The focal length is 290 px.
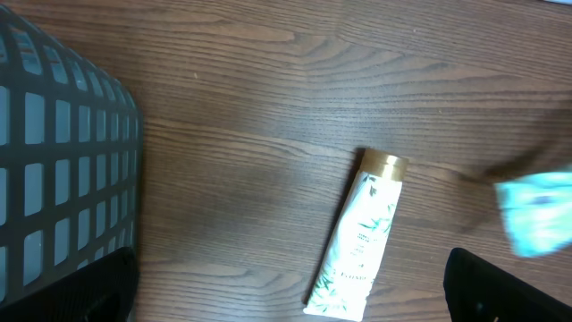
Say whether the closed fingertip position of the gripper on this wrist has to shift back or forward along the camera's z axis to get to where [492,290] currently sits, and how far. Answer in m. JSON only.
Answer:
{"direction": "back", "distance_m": 0.028}

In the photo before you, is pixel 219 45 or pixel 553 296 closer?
pixel 219 45

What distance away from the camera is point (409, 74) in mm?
342

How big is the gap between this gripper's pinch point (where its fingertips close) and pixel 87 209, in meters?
0.177

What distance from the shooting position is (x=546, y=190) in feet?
0.995

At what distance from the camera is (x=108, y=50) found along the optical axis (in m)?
0.321

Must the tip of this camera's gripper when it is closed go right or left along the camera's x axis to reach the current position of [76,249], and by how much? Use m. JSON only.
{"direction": "left", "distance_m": 0.140}

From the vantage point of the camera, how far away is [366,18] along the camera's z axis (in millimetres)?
334

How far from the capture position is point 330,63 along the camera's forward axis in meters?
0.336

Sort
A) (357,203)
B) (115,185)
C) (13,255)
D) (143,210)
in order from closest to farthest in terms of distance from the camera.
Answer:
(13,255), (115,185), (357,203), (143,210)

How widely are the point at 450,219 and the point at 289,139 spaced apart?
8.81 inches

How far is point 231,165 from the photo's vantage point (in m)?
0.339

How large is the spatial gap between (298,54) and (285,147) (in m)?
0.108

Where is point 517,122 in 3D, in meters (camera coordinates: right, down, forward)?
(0.283, -0.048, 0.354)

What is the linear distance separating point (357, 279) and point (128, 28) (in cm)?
38.3

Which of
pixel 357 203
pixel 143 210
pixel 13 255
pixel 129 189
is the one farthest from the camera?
pixel 143 210

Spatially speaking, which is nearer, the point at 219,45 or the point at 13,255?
the point at 13,255

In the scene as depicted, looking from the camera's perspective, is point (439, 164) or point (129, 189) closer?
point (129, 189)

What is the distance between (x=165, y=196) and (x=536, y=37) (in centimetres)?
48.2

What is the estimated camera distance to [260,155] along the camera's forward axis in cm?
33.9

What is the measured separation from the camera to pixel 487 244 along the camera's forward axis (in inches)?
14.33

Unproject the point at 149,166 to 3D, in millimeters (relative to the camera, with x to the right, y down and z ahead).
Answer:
(-158, 6, 334)

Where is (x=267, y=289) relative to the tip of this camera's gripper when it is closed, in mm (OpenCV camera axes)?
(-23, 121, 258)

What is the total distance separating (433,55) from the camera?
1.121ft

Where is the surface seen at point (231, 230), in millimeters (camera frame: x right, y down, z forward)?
(-67, 81, 344)

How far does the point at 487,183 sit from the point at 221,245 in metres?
0.336

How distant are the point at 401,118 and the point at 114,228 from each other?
322 mm
